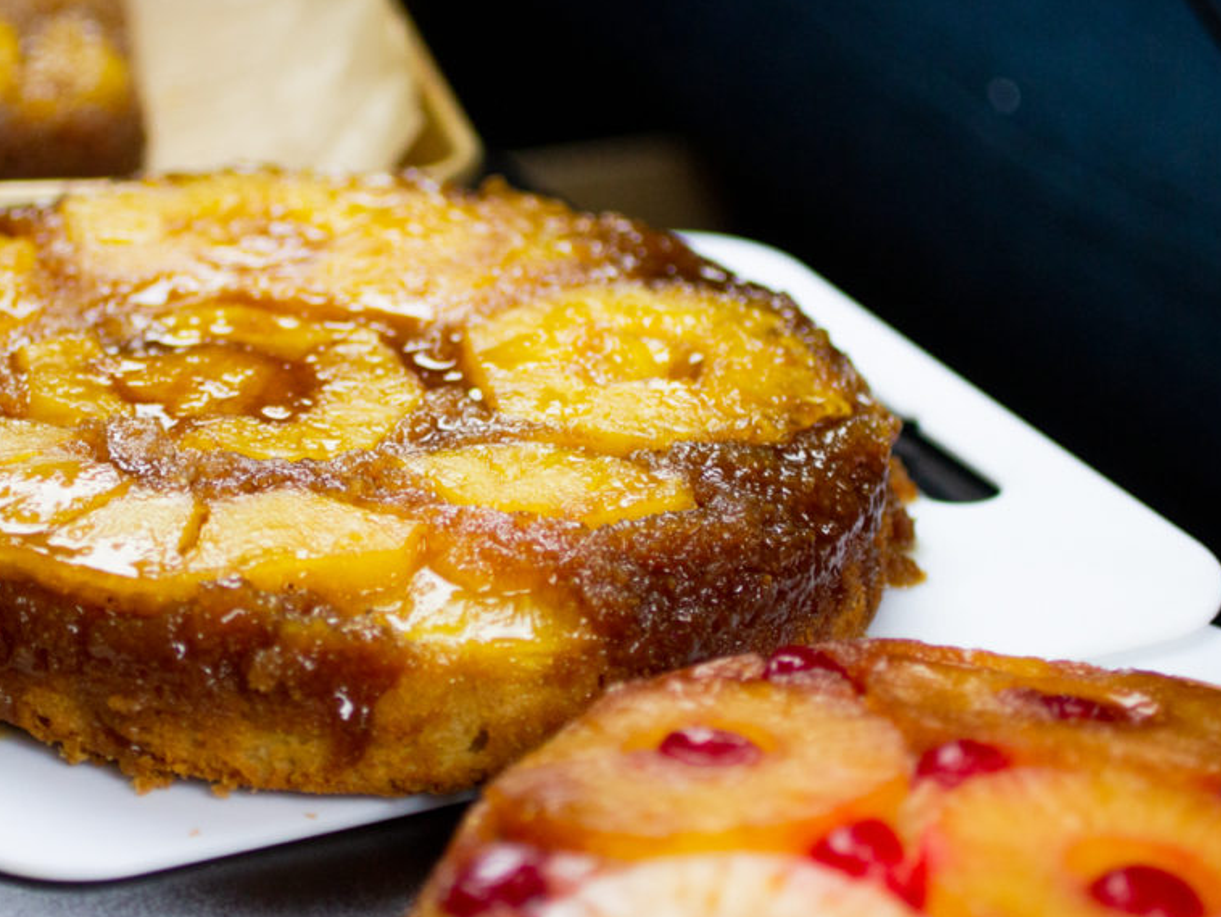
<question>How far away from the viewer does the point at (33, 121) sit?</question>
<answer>Approx. 57.2 cm</answer>
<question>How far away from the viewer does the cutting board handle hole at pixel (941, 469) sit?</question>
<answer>Approx. 45.0 cm</answer>
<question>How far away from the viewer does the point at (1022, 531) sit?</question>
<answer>Approx. 42.3 cm</answer>
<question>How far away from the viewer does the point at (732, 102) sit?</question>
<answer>Approx. 69.8 cm</answer>
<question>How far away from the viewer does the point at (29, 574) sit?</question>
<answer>Approx. 34.5 cm</answer>
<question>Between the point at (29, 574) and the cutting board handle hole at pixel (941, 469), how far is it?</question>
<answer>Approx. 18.5 cm</answer>
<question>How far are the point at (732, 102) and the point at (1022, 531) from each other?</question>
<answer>Approx. 29.5 cm</answer>
